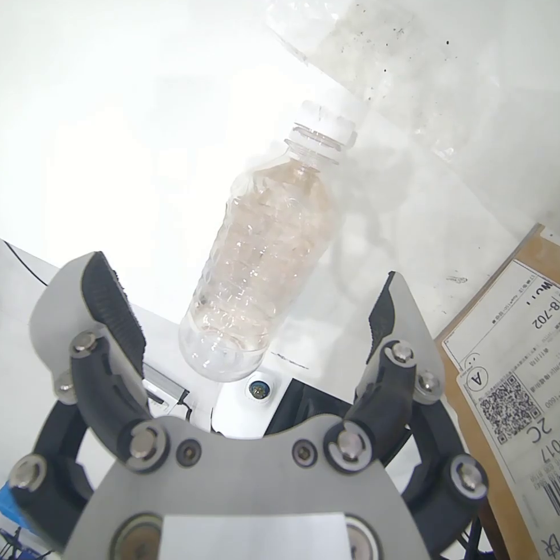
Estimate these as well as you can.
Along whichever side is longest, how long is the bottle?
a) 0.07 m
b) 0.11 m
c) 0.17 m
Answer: c
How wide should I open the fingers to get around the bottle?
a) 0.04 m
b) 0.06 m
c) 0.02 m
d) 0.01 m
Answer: b
